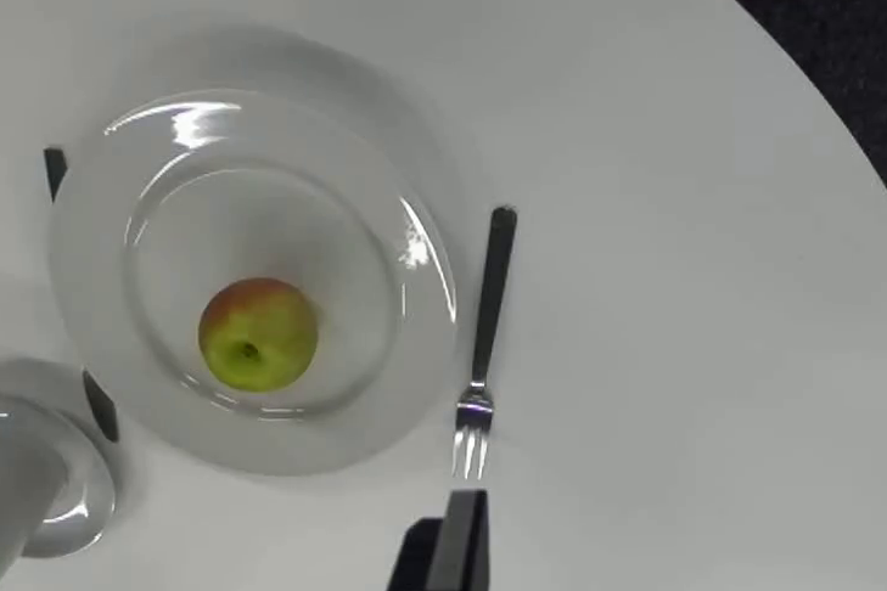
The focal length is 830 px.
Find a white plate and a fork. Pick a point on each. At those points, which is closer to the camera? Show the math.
White plate: pixel (226, 191), depth ≈ 51.5 cm
Fork: pixel (476, 404), depth ≈ 57.4 cm
Depths: 51.5 < 57.4
Closer: white plate
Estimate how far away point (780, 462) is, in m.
0.592
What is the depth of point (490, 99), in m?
0.491
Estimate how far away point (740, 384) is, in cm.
56.7
